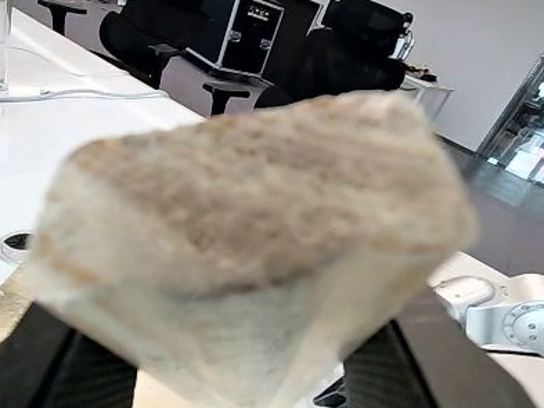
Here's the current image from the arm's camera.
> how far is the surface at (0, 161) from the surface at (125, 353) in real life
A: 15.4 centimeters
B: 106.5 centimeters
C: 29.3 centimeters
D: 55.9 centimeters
D
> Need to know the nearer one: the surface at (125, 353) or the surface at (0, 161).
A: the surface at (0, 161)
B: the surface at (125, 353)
B
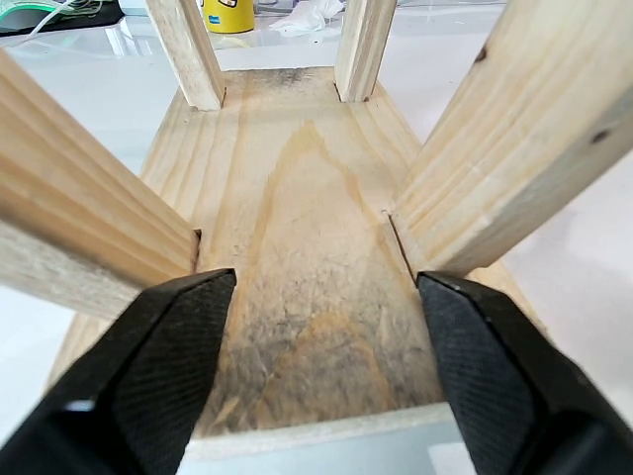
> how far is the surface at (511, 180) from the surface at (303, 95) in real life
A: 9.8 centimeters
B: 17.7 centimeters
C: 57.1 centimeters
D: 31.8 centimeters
B
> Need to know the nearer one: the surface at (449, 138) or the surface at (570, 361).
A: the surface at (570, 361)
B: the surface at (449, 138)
A
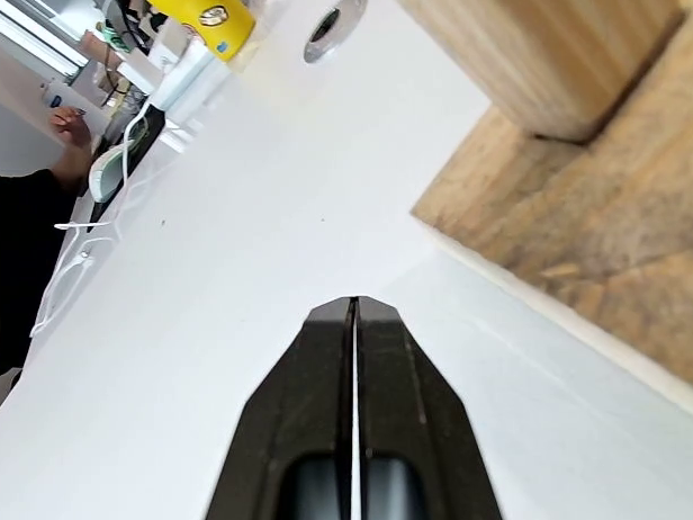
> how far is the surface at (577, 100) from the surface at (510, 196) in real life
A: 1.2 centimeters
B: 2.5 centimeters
B
